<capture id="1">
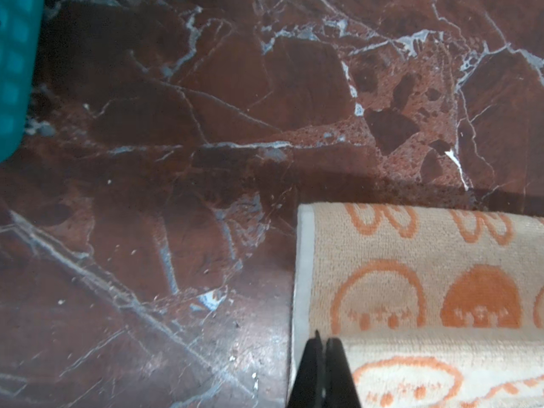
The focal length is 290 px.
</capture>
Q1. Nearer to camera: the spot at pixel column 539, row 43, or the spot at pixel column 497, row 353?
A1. the spot at pixel column 497, row 353

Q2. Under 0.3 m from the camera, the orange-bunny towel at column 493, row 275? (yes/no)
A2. yes

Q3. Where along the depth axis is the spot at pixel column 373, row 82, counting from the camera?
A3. 0.145 m

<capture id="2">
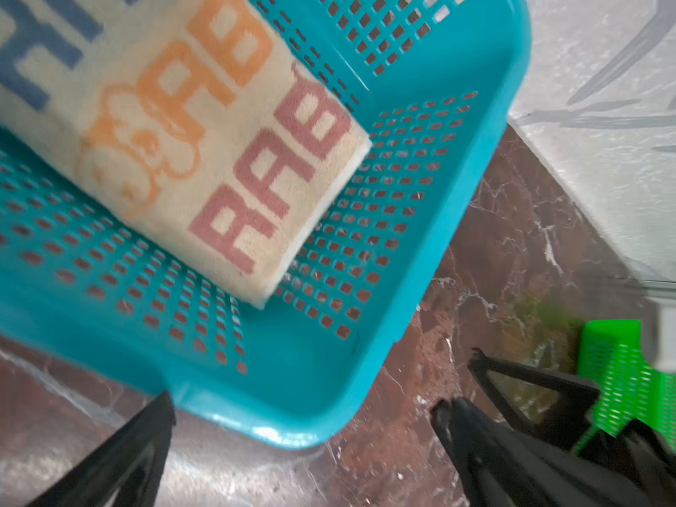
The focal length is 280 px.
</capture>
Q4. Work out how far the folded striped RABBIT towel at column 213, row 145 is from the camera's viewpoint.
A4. 0.160 m

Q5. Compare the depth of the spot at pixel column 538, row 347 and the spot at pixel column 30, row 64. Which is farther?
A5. the spot at pixel column 538, row 347

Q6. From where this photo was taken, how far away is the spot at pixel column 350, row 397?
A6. 0.130 m

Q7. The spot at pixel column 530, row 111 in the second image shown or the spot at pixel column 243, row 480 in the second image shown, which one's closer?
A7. the spot at pixel column 243, row 480 in the second image shown

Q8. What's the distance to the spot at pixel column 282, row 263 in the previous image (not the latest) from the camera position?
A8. 0.156 m

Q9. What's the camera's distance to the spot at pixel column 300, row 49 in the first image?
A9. 0.142 m

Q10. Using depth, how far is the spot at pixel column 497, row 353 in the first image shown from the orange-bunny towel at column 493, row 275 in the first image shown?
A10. 0.036 m

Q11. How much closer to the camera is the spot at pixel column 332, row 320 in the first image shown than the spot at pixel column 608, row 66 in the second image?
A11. 0.224 m

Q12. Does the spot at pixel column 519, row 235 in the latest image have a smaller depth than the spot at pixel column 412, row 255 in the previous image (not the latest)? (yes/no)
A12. no

